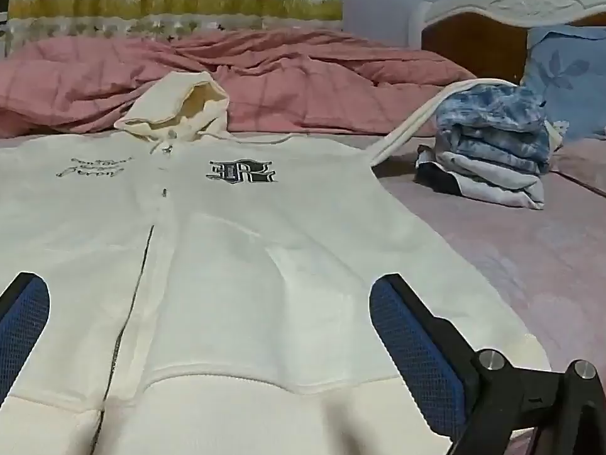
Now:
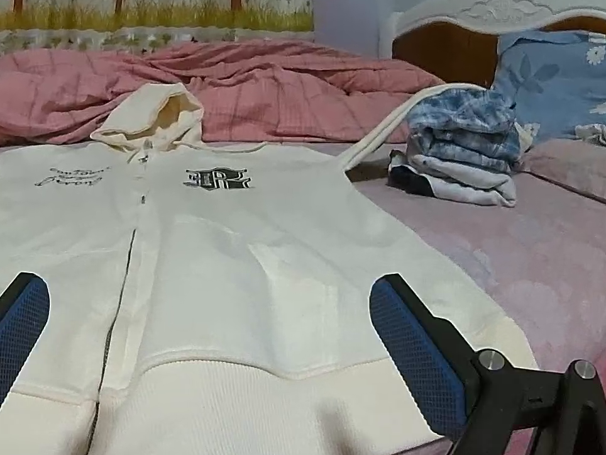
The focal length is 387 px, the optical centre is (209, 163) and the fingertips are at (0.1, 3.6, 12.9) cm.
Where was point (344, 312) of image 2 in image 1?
[360, 324]
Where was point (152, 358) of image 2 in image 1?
[159, 370]
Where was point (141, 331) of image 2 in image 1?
[150, 337]
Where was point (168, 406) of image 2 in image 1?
[172, 420]
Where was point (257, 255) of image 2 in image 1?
[275, 259]
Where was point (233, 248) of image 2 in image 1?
[249, 250]
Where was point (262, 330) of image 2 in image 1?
[274, 341]
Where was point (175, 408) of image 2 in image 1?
[179, 423]
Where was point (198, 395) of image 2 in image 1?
[203, 410]
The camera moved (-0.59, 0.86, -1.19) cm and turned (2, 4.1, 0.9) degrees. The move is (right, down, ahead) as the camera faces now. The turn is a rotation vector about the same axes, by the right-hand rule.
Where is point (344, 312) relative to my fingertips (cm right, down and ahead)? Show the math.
Match in image 1: (360, 324)
Lens distortion: too large to triangulate
Estimated depth ≈ 22.4 cm
Right of the camera ≈ 8.6 cm
Down from the camera ≈ 9.6 cm
From the fingertips = (right, down, depth) − fingertips = (8.6, 9.6, 22.4) − (0.1, 3.6, 12.9) = (8.5, 6.0, 9.5) cm
Would the fingertips close on that exact spot? no
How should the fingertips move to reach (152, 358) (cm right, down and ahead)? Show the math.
Match in image 1: (159, 370)
Lens distortion: too large to triangulate
Estimated depth ≈ 17.0 cm
Right of the camera ≈ -2.8 cm
Down from the camera ≈ 9.5 cm
From the fingertips = (right, down, depth) − fingertips = (-2.8, 9.5, 17.0) − (0.1, 3.6, 12.9) = (-2.9, 5.9, 4.1) cm
Would the fingertips close on that exact spot? no
